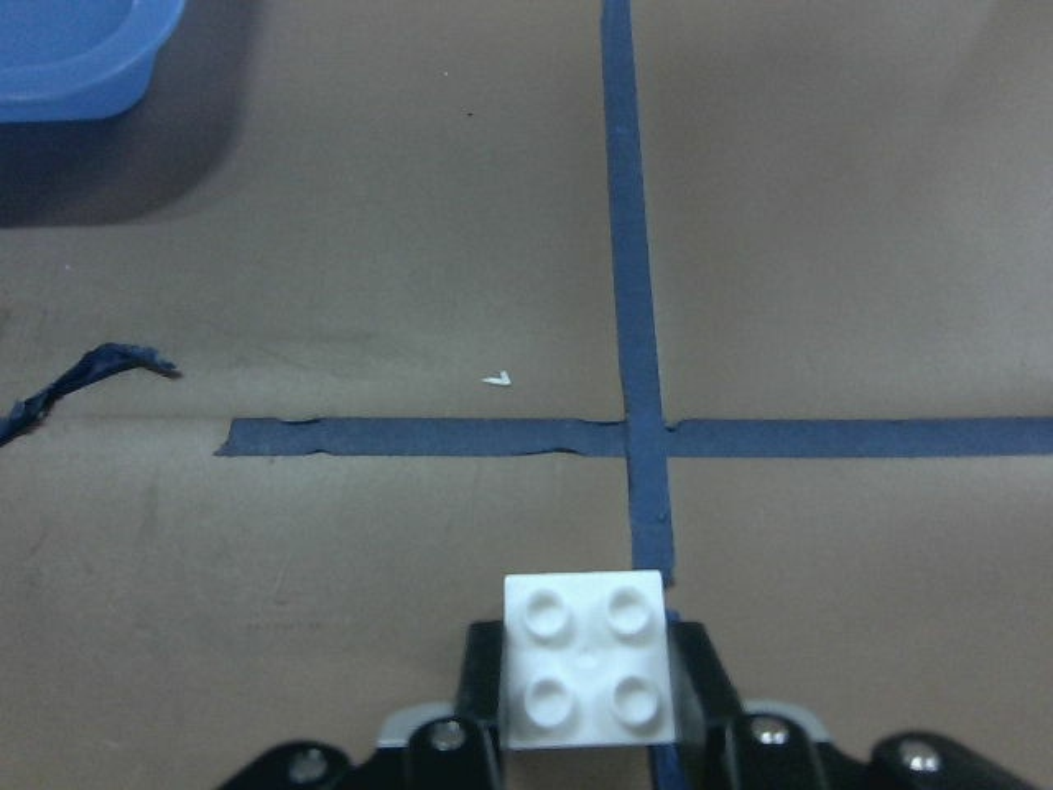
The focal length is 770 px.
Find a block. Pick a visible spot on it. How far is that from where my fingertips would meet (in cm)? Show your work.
Where the fingertips would meet: pixel (586, 670), depth ≈ 16.0 cm
Block: pixel (586, 654), depth ≈ 15.1 cm
Forward = object depth - fingertip depth = 15.1 - 16.0 = -0.9 cm
Right of the fingertips ≈ -0.1 cm
Down from the fingertips ≈ -0.6 cm
Distance = √(forward² + right² + down²) = √((-0.9)² + (-0.1)² + (-0.6)²) = 1.1 cm
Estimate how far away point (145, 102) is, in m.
0.238
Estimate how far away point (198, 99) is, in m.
0.239
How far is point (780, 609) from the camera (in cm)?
17.7
